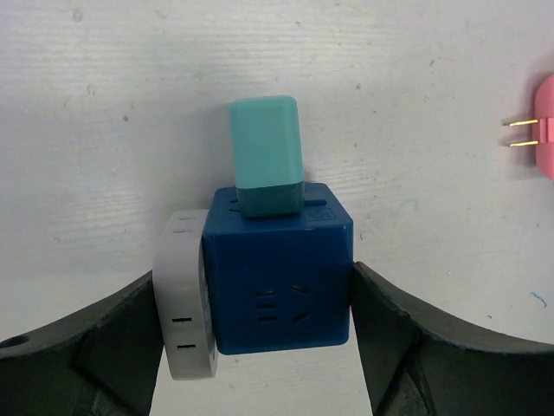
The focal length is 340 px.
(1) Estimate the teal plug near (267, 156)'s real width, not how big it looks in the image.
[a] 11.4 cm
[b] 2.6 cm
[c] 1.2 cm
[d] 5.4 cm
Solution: b
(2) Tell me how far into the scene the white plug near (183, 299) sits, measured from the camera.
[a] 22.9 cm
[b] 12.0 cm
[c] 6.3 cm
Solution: b
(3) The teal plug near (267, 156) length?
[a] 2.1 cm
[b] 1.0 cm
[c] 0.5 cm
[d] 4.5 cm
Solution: d
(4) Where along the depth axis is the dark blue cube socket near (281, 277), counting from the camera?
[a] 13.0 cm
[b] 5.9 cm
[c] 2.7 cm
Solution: a
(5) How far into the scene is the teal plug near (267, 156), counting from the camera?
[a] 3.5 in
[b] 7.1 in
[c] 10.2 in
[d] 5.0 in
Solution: d
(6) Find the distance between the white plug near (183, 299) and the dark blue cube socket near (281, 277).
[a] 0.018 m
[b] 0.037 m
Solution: b
